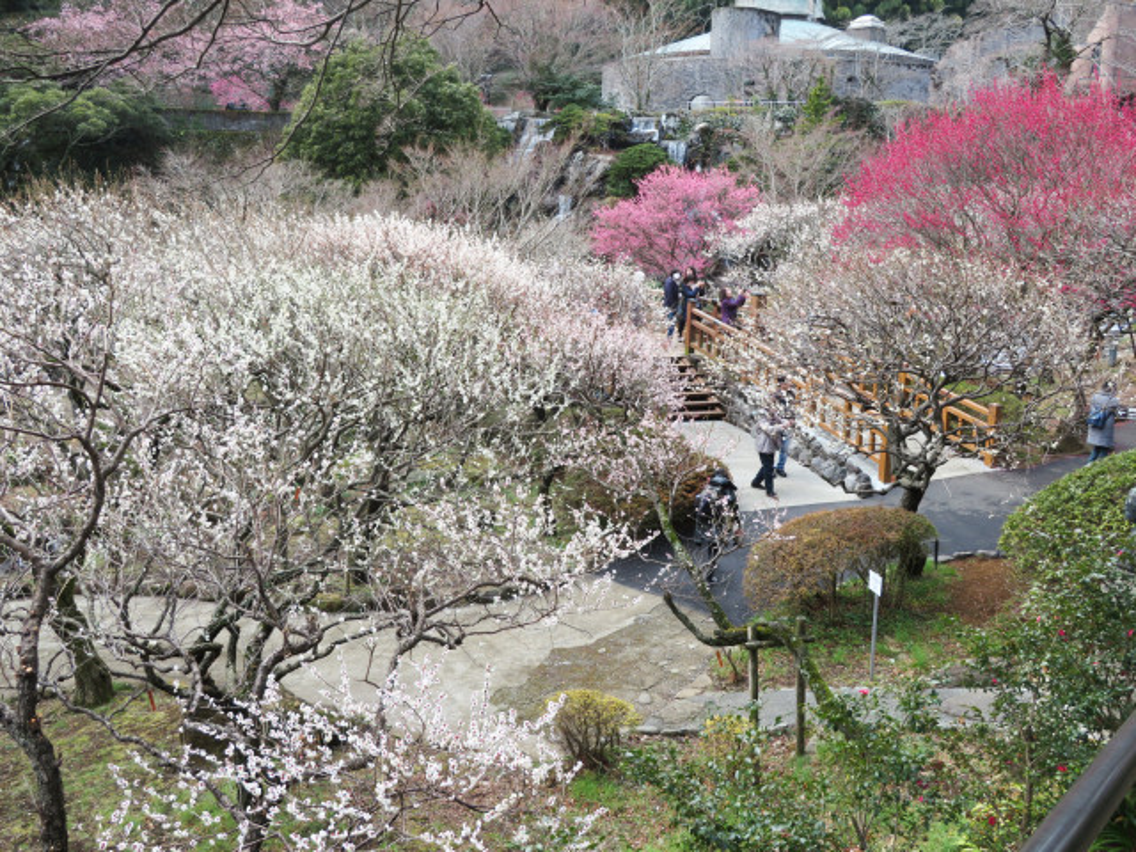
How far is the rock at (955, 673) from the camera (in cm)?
817.6
